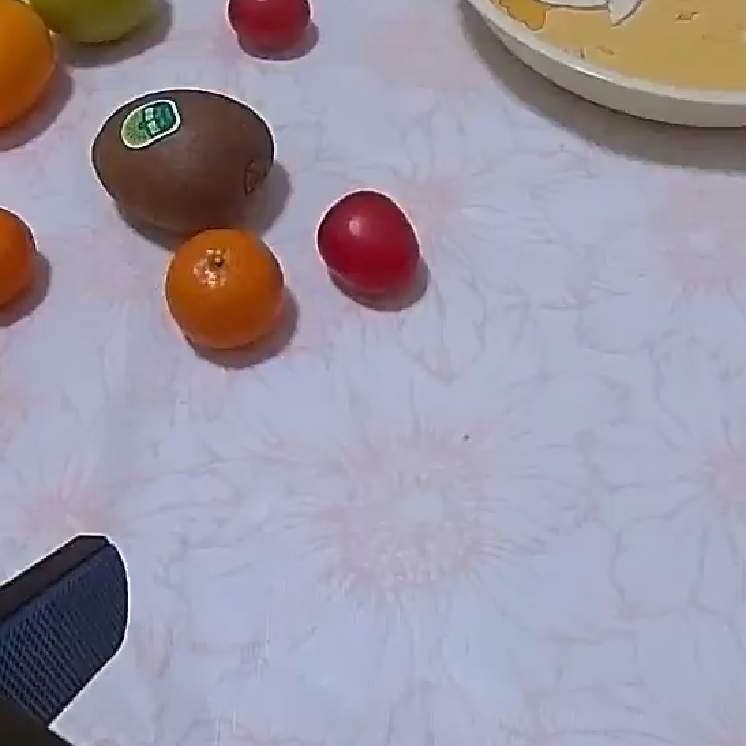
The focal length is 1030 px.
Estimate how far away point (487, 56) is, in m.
0.40
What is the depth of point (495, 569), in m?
0.28
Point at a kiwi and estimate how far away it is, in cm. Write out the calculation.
Pixel: (182, 158)
Opposite edges: (154, 227), (208, 91)
Size in pixels = √((208 - 154)² + (227 - 91)²) = 146 px
Actual size ≈ 4.9 cm
Depth = focal length × actual size / size in pixels = 1030 × 4.9 / 146 = 34.6 cm
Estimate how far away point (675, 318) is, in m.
0.33
